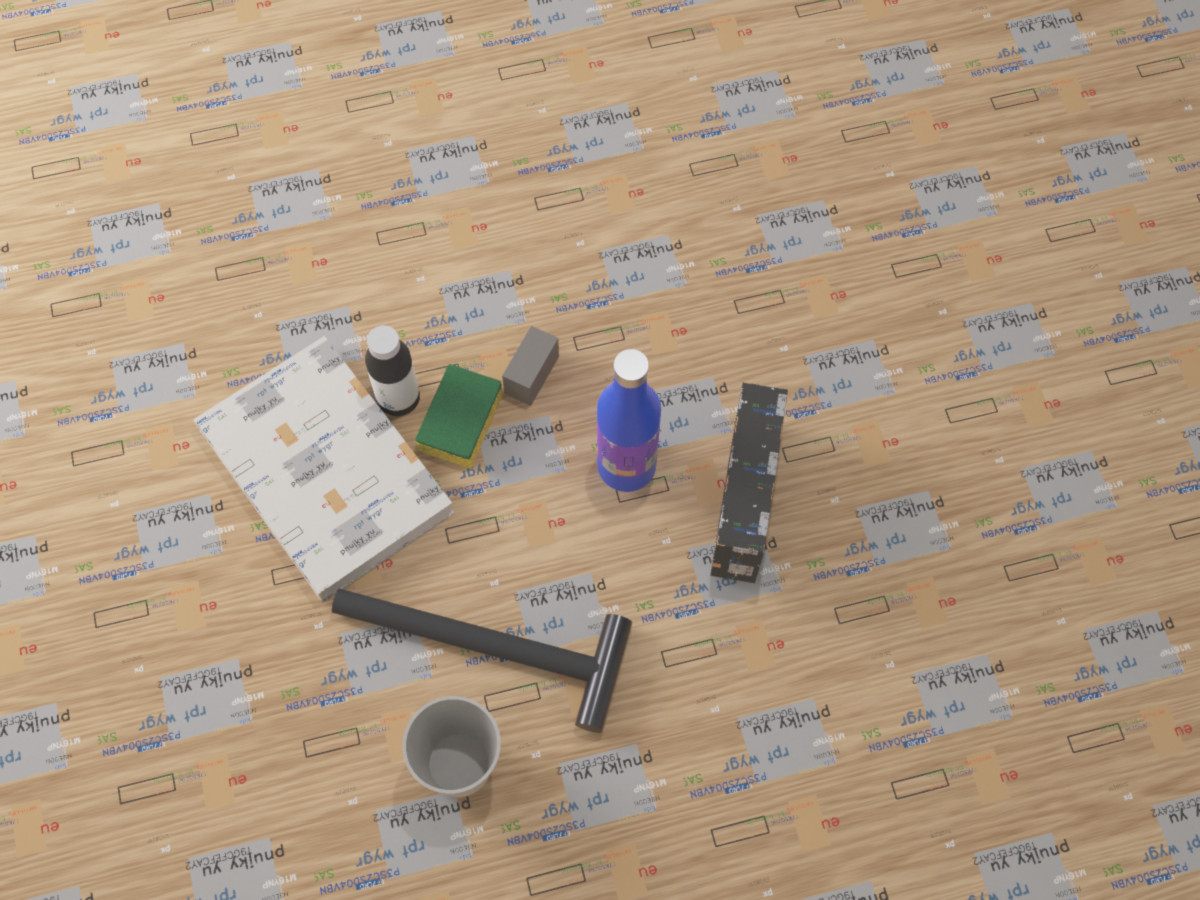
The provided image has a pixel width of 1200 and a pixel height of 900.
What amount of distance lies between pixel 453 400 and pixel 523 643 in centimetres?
26.3

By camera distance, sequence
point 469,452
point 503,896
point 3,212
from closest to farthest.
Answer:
point 503,896, point 469,452, point 3,212

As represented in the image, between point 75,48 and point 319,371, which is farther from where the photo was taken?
point 75,48

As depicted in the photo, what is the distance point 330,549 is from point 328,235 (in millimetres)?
369

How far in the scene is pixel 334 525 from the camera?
1.563m

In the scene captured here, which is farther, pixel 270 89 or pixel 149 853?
pixel 270 89

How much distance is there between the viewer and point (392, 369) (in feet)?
5.080

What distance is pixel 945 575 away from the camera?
1573mm

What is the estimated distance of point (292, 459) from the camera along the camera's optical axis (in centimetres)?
159.0

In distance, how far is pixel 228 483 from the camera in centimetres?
161.0

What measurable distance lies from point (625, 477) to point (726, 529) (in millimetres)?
130

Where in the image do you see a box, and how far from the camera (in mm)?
(749, 483), 1511 mm

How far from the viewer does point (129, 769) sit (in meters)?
1.498

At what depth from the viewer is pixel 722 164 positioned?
175.7 cm

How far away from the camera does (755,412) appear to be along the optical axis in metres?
1.540

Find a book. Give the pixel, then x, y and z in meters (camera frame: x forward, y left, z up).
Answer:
[324, 468], at (1.587, 0.273, -0.018)

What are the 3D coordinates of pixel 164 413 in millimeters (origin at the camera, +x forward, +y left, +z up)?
(1640, 447, 37)

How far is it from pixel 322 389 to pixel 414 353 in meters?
0.107

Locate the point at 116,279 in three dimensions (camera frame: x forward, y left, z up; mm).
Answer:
(1701, 514, 181)
